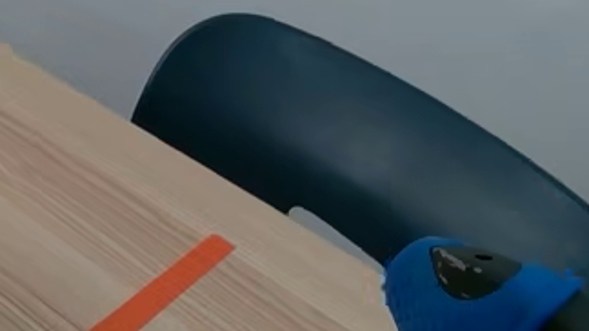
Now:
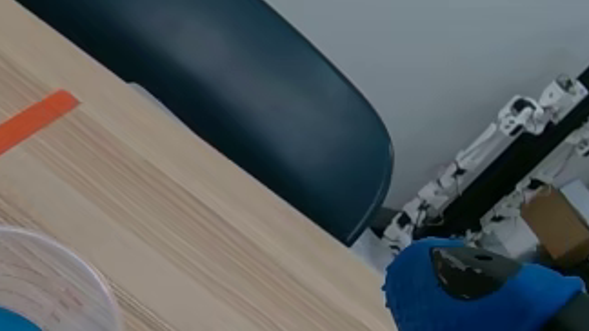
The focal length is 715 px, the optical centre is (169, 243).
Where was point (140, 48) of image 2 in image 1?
[302, 171]
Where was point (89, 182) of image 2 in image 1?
out of view
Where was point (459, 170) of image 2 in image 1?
out of view
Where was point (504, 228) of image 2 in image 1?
out of view
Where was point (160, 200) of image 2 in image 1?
out of view
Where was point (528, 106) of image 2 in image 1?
out of view
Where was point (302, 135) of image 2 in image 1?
[508, 255]
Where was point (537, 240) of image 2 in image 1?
out of view
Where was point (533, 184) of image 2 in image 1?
out of view
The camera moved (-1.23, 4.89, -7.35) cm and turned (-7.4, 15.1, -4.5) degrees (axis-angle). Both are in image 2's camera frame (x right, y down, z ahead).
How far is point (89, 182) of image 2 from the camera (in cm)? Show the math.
In image 1: out of view, so can't triangulate
Depth ≈ 51.0 cm
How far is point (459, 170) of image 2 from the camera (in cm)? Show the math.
In image 1: out of view, so can't triangulate
Depth ≈ 175.0 cm
